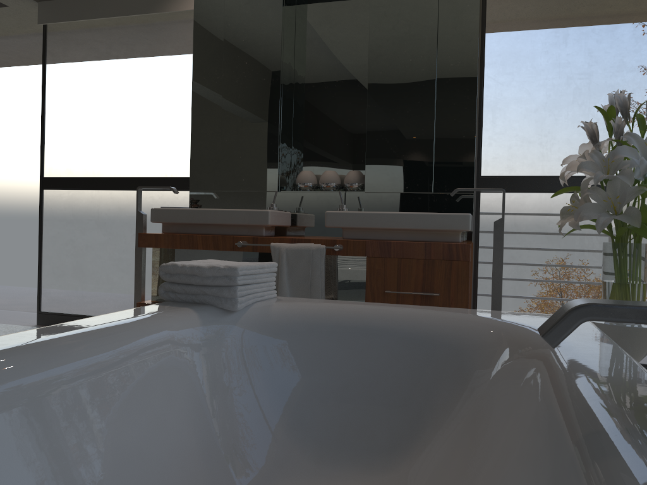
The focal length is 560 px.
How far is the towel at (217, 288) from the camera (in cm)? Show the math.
Edges: (158, 286), (277, 292)
Real span ≈ 41.4 cm
Span in the image = √((277 - 158)² + (292 - 286)²) = 119 px
Depth = focal length · real span / span in the image = 560 · 41.4 / 119 = 194.8 cm
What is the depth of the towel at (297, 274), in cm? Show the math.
Edges: (297, 243), (297, 297)
Real span ≈ 27.6 cm
Span in the image = 297 - 243 = 54 px
Depth = focal length · real span / span in the image = 560 · 27.6 / 54 = 286.2 cm
